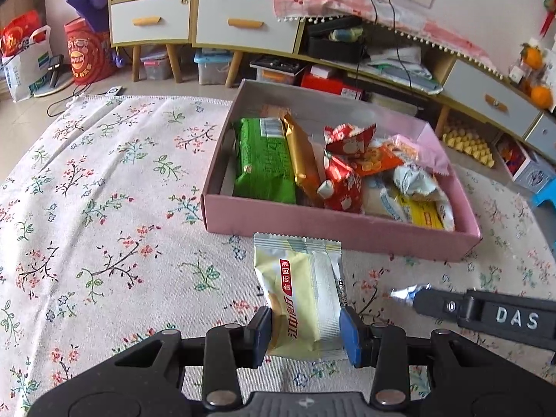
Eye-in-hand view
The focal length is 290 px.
> Tell me the distance from the camera to the floral cloth at (96, 216).
1. 14.4 centimeters 2. 20.4 centimeters
2
> Does a 2.6 centimeters opening suffice to grasp the pale yellow snack packet at (298, 299) across its width?
1. No 2. Yes
1
> Order the pink box at (339, 226) and the pale yellow snack packet at (298, 299) by distance to the camera: which is closest?
1. the pink box 2. the pale yellow snack packet
2
> How far does the pink box at (339, 226) sit from the pale yellow snack packet at (298, 299)?
1. 4.8 centimeters 2. 7.8 centimeters
2
